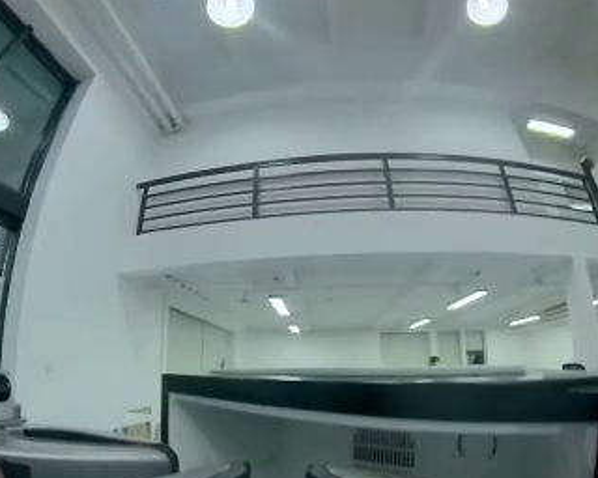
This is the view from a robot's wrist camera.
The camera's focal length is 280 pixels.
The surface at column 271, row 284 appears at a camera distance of 442 centimetres.
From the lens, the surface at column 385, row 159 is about 354 centimetres away.
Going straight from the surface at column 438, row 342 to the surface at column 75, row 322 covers 791 centimetres.
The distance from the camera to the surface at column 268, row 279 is 418 centimetres.
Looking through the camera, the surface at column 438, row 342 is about 689 centimetres away.
